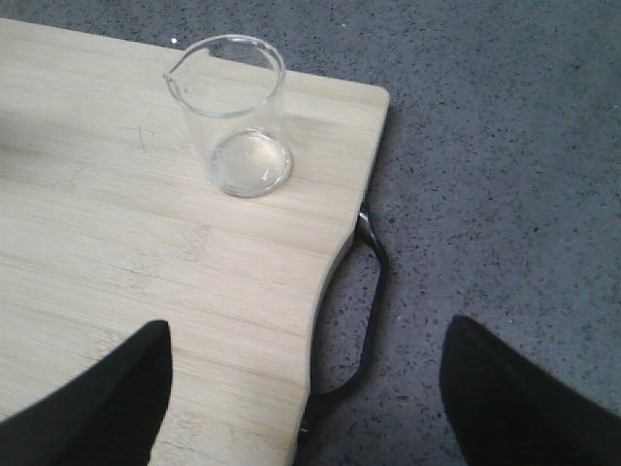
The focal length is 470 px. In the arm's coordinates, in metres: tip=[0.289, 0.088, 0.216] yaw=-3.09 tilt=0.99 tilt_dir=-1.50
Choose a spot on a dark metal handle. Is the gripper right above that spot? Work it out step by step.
Dark metal handle: at (320, 403)
Where the gripper would land: (329, 439)
Offset right in the picture ≈ -0.002 m
Offset up in the picture ≈ 0.011 m
Picture right, in the arm's axes = (cos(yaw), sin(yaw)) = (cos(-3.09), sin(-3.09)) = (-0.999, -0.052)
Picture up, in the arm's axes = (-sin(yaw), cos(yaw)) = (0.052, -0.999)
Move = offset right × picture right + offset up × picture up = -0.002 × (-0.999, -0.052) + 0.011 × (0.052, -0.999) = (0.003, -0.011) m
New position = tip + move = (0.289, 0.088) + (0.003, -0.011) = (0.292, 0.077) m
Distance to move = √(0.003² + (-0.011)²) = 0.011 m
Lined up (within 0.02 m)? 0.011 < 0.02, so yes
